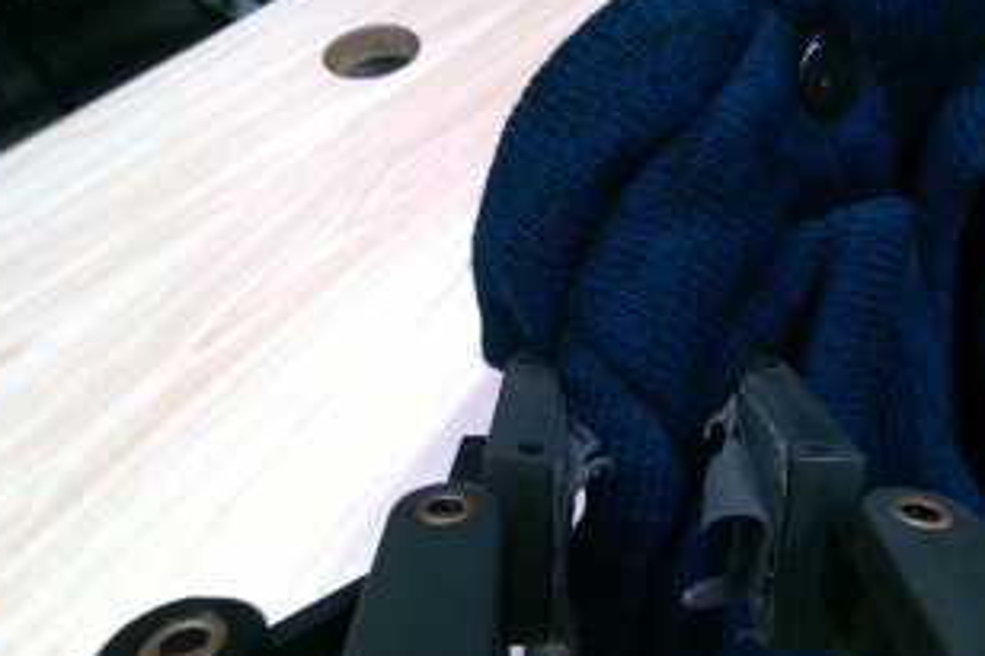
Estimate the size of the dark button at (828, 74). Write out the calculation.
Real size ~ 1.4 cm
Edge pixels: (828, 30), (828, 120)
Size in pixels = 120 - 30 = 90 px
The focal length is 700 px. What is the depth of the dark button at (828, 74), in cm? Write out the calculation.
Depth = focal length * real size / size in pixels = 700 * 1.4 / 90 = 10.9 cm
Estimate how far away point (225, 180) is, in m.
0.303
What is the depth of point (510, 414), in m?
0.082
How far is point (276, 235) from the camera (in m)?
0.282
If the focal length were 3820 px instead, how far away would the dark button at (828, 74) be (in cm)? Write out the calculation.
Depth = focal length * real size / size in pixels = 3820 * 1.4 / 90 = 59.4 cm
